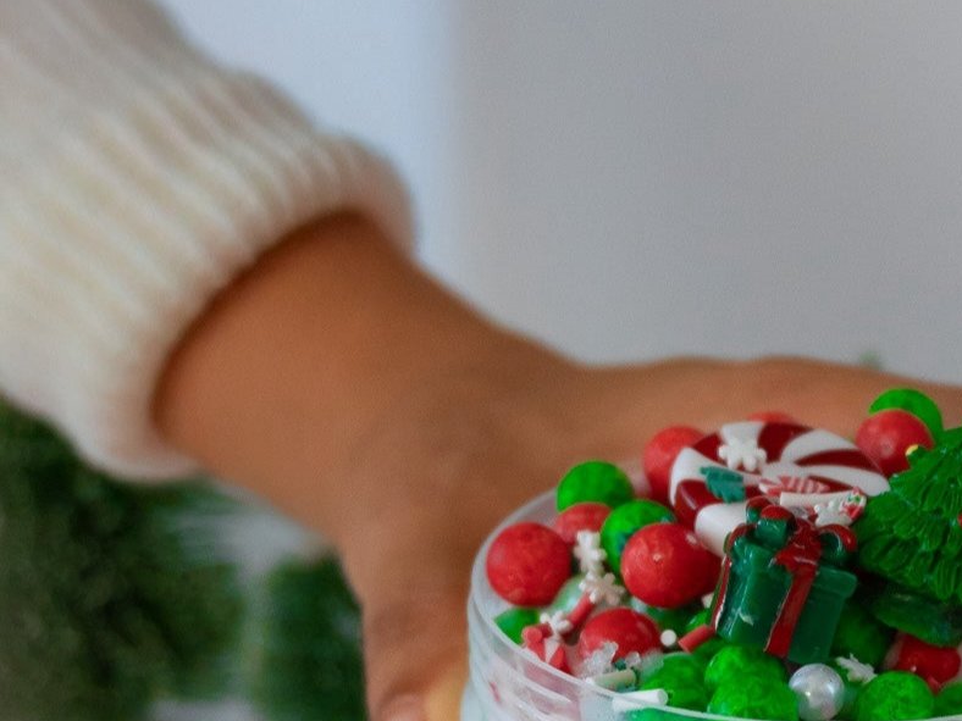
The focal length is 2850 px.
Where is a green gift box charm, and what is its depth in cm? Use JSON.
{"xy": [784, 584], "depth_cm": 34.1}
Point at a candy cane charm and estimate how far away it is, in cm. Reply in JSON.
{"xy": [766, 472], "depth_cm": 37.4}
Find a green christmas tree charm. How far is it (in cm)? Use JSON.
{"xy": [950, 526], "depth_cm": 34.6}
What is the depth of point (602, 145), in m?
0.682
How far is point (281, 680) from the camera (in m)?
0.562
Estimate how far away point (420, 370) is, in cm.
46.8
